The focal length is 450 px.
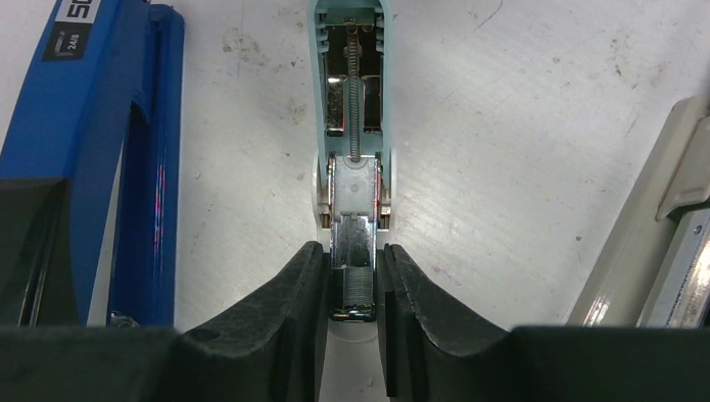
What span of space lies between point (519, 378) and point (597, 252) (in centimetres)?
14.1

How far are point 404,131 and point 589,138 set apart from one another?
0.227ft

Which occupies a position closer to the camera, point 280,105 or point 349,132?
point 349,132

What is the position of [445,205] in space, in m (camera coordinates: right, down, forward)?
(0.033, 0.002, 0.163)

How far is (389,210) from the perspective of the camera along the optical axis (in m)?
0.147

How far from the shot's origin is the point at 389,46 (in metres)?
0.120

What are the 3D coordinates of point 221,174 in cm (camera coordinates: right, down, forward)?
(-5.1, -1.0, 17.0)

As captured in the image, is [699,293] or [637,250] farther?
[637,250]

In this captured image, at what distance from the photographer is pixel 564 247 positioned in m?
0.157

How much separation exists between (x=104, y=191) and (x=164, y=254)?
38mm

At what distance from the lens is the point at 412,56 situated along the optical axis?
0.173 meters

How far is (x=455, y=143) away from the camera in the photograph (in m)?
0.166

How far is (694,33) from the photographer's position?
16.7 cm

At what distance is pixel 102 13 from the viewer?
0.464 ft

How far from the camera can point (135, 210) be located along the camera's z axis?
162 mm

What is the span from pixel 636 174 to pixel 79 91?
188 millimetres

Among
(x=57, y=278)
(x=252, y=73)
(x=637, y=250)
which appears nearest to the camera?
(x=57, y=278)

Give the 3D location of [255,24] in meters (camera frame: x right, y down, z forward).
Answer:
(-0.040, -0.071, 0.179)

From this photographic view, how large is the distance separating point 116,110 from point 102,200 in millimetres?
30

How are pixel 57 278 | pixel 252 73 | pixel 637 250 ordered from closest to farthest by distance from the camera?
pixel 57 278
pixel 637 250
pixel 252 73

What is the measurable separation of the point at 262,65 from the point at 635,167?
0.147 meters

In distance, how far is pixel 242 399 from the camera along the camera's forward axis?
0.052m

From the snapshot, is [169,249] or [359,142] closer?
[359,142]
